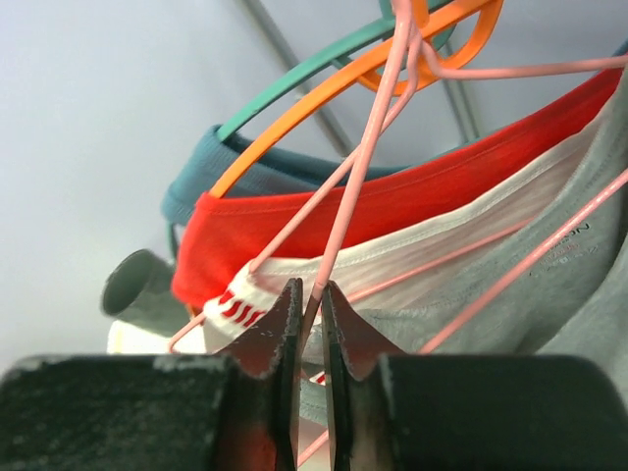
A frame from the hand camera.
Tell me the distance between point (573, 265) and point (510, 273).
Options: 7 centimeters | 3 centimeters
Answer: 3 centimeters
Find the distance between point (573, 265) and the camera.
Options: 10 centimeters | 20 centimeters | 39 centimeters | 5 centimeters
Answer: 20 centimeters
Report the depth value at point (29, 106).
Options: 43 centimeters | 93 centimeters
Answer: 43 centimeters
Distance of point (116, 282) from the lens?
Options: 23 centimeters | 49 centimeters | 105 centimeters
Answer: 49 centimeters
Distance of point (510, 273) from the lens?
Options: 20 centimeters | 12 centimeters
Answer: 20 centimeters
How far away from the viewer does point (469, 453) sit?
Options: 3 centimeters | 4 centimeters
Answer: 3 centimeters
Camera-to-point (344, 283) range?
Options: 35 centimeters | 21 centimeters
Answer: 21 centimeters
At what distance from the camera does point (406, 435) appear?
Options: 3 centimeters | 2 centimeters
Answer: 3 centimeters
